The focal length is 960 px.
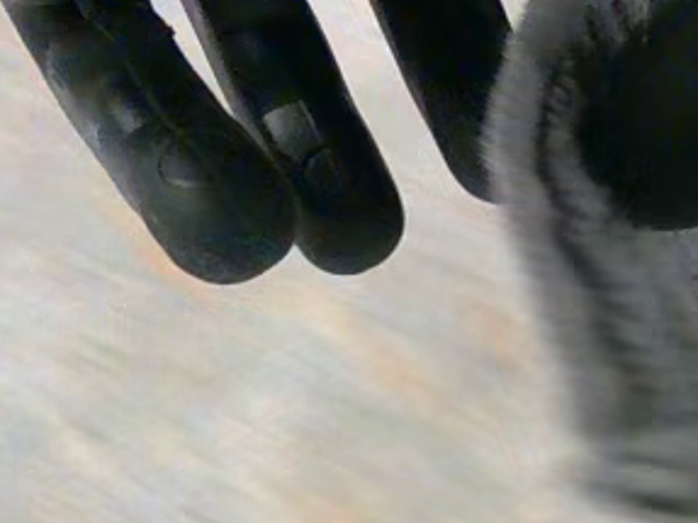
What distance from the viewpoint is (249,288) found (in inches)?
23.06

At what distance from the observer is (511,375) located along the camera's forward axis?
535 mm

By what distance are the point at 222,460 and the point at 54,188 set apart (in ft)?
0.668

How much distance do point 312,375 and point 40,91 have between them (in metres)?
0.259

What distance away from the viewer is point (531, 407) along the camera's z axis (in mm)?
529

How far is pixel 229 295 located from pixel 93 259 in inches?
3.62

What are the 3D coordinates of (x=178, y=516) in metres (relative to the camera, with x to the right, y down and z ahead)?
(-0.097, 0.150, 0.576)

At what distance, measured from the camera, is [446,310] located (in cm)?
55.1

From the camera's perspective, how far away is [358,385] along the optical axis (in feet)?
1.831

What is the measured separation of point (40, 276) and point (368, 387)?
22.1 cm

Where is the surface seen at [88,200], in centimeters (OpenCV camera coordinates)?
(-15.8, -3.7, 62.4)

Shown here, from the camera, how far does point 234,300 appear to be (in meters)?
0.587

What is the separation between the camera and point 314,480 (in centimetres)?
55.6

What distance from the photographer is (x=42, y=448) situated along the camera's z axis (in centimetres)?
60.6

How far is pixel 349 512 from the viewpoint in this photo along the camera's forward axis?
0.548 meters

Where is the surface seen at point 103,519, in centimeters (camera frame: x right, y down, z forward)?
(-14.2, 15.3, 58.8)
